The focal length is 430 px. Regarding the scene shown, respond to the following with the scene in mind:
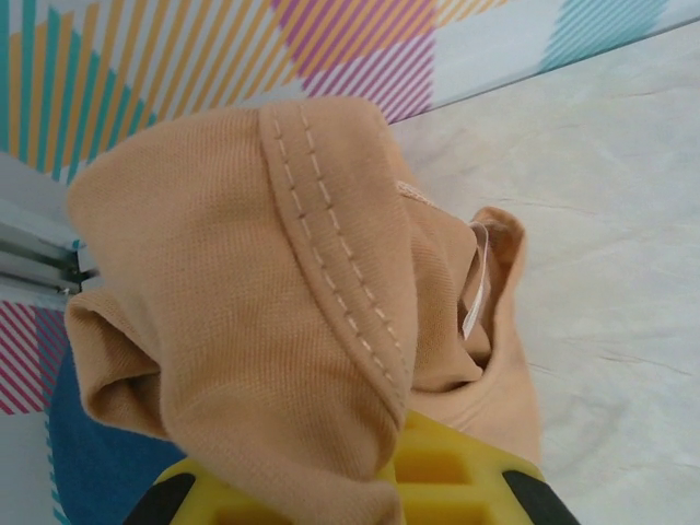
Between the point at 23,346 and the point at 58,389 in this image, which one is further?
the point at 23,346

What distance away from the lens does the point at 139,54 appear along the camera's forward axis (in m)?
0.213

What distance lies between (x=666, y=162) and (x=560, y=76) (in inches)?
3.82

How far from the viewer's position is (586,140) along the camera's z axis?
1.002ft

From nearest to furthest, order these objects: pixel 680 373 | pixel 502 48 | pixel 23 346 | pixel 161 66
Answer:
pixel 161 66, pixel 680 373, pixel 502 48, pixel 23 346

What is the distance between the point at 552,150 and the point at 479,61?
82 millimetres

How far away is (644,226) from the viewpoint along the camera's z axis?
0.935 feet

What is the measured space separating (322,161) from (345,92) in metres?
0.238

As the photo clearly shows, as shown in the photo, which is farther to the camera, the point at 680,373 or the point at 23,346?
the point at 23,346

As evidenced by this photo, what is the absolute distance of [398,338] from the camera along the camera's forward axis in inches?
2.55

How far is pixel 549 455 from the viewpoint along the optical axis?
0.850 feet

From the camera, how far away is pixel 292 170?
0.222 ft

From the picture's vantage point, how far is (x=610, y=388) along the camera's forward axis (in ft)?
0.865

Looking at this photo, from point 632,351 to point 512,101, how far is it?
7.62 inches

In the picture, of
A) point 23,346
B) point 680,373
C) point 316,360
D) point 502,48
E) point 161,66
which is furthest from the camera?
point 23,346

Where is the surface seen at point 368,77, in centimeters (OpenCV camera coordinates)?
(1.6, -12.2, 27.8)

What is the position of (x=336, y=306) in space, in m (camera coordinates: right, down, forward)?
(-0.001, 0.006, 0.064)

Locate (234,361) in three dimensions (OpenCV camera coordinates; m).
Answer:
(-0.015, 0.014, 0.060)

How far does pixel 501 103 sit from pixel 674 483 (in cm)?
27.0

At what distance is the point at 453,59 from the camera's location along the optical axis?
11.25 inches

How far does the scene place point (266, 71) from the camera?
0.816 ft

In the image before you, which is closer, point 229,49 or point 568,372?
point 229,49

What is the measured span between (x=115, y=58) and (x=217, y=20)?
0.179 feet
